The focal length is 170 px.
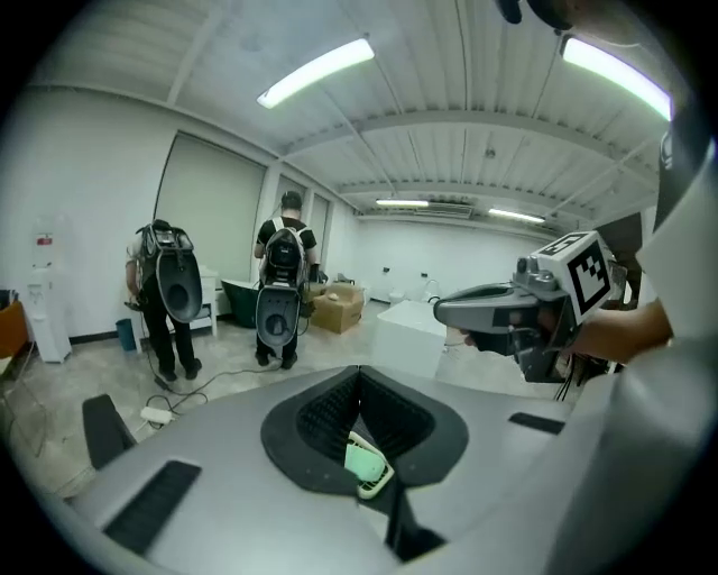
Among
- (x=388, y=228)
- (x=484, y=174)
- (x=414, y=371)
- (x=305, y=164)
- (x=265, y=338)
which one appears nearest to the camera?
(x=265, y=338)

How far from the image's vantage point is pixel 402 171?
9.099ft

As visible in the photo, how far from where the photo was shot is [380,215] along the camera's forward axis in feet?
15.444

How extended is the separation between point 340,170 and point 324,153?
2.014 ft

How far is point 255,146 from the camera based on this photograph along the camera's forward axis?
2.067 m

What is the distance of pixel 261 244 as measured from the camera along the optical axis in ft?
4.271

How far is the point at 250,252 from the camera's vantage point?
266.9 centimetres

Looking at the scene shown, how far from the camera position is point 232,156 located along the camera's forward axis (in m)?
1.914

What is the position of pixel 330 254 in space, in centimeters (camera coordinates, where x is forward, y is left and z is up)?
(423.5, 63.4, 75.0)

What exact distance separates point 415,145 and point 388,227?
9.465ft

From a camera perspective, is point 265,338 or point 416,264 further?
point 416,264

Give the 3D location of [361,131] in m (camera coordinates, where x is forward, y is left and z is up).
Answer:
(1.680, -0.081, 1.884)

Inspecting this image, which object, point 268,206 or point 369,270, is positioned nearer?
point 268,206

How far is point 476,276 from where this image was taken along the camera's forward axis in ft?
12.583

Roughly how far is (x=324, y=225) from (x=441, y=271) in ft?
10.852

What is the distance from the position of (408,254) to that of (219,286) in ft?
14.672

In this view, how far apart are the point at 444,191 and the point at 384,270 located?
274.7 cm

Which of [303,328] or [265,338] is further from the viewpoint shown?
[303,328]

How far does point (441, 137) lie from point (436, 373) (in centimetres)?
300.9

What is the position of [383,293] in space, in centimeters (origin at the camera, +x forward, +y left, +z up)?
(507.7, -84.3, -30.0)

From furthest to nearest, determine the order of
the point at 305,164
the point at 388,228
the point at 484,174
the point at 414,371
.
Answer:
the point at 388,228
the point at 305,164
the point at 484,174
the point at 414,371

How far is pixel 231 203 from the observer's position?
2.166 meters

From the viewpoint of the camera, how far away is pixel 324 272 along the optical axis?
421.6 centimetres
